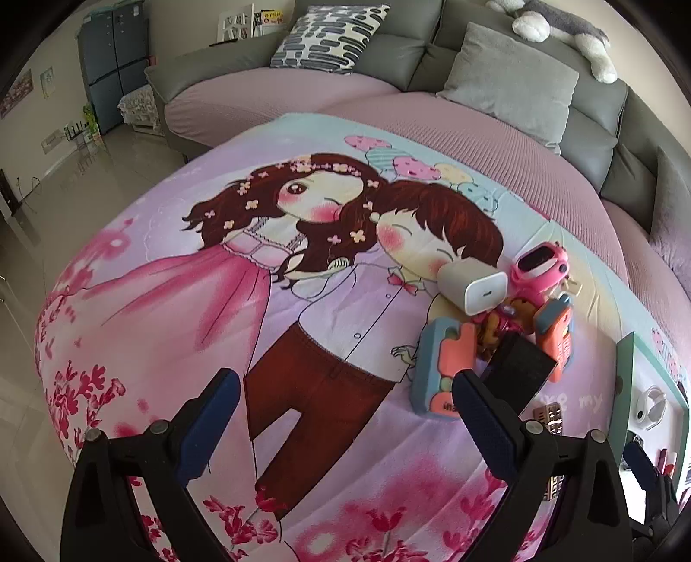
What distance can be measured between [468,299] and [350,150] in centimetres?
24.4

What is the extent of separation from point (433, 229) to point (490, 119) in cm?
57.8

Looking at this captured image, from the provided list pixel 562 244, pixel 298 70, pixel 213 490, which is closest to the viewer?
pixel 213 490

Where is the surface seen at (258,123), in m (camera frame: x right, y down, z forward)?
(-0.216, -0.435, 0.537)

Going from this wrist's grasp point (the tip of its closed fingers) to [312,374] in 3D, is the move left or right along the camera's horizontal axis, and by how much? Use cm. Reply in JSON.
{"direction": "left", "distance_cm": 2.0}

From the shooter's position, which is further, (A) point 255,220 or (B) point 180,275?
(A) point 255,220

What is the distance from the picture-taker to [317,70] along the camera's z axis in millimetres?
683

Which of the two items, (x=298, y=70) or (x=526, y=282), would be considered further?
(x=298, y=70)

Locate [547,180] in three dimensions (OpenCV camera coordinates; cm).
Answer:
(40.9, -23.7, 37.8)

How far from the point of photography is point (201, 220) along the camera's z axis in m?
0.23

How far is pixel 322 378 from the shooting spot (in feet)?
0.54

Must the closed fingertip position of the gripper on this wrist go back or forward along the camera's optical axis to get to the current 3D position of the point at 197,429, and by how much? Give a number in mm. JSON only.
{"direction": "back", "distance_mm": 61}

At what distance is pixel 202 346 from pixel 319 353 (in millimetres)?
83

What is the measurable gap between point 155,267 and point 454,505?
0.975 feet

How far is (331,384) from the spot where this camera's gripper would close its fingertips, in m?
0.04

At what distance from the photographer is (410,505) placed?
12.4 centimetres

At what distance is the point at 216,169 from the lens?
0.27m

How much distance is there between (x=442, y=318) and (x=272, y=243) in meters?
0.15

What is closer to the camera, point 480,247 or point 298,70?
point 480,247

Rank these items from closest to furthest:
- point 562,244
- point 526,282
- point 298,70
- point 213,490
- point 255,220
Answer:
1. point 213,490
2. point 526,282
3. point 255,220
4. point 562,244
5. point 298,70

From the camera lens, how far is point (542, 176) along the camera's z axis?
1.244 ft

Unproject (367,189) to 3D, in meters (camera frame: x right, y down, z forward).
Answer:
(0.024, -0.112, 0.260)

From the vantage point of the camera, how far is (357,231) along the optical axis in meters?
0.23

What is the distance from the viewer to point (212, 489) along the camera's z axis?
11.6cm

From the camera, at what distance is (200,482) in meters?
0.12

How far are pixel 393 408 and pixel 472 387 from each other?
7.6 centimetres

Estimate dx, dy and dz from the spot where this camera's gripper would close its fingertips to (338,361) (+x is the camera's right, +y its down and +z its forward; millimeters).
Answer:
(-3, 7, 41)
